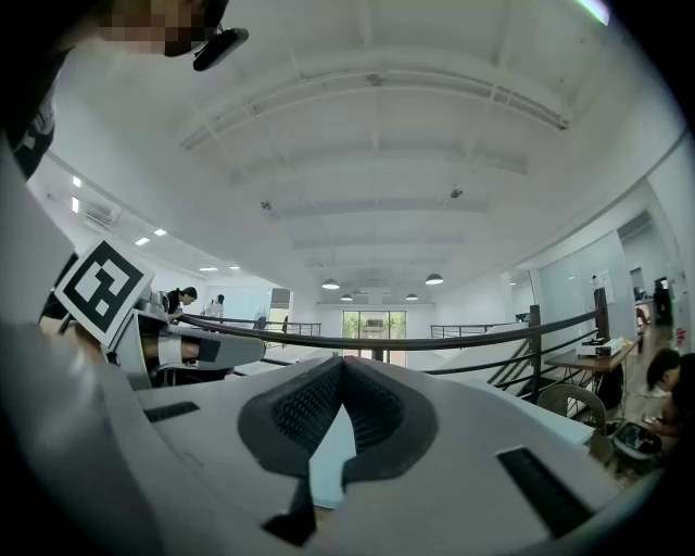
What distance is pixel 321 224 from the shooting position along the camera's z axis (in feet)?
14.298

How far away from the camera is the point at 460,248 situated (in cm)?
479.6

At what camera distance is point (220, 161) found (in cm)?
220.3

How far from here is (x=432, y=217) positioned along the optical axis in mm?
3869

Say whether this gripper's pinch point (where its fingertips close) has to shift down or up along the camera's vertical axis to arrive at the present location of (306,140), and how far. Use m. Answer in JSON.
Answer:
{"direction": "up", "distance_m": 2.230}

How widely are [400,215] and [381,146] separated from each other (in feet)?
6.399

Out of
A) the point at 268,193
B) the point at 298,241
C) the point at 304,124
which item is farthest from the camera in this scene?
the point at 298,241

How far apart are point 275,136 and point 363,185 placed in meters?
1.887

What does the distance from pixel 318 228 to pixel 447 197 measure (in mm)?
3407

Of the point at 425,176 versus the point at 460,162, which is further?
the point at 425,176

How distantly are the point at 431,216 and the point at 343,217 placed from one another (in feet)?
7.542

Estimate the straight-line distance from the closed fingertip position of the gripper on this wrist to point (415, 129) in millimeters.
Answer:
3065

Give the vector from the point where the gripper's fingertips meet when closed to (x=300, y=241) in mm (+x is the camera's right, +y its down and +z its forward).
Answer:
(-1510, -1131, 5053)

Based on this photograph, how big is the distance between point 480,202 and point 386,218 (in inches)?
94.89

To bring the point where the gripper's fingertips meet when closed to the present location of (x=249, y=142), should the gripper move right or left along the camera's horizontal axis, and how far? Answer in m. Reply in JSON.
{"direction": "left", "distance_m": 1.621}

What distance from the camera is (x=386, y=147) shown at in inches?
89.54

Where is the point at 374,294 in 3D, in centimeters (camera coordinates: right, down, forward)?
(123.7, 91.7, 734.3)

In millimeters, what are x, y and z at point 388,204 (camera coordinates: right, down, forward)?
(984, -1670, 3664)

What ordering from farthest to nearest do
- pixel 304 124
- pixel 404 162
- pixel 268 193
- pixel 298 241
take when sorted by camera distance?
1. pixel 298 241
2. pixel 268 193
3. pixel 404 162
4. pixel 304 124

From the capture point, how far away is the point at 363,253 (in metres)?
5.656

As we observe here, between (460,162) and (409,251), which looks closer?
(460,162)

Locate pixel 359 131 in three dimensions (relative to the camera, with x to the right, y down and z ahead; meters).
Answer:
(0.201, -2.197, 2.044)

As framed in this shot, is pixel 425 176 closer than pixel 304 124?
No

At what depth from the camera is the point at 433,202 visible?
3.456 meters

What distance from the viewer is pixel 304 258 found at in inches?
233.51

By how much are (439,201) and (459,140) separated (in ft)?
5.215

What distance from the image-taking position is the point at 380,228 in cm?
455.1
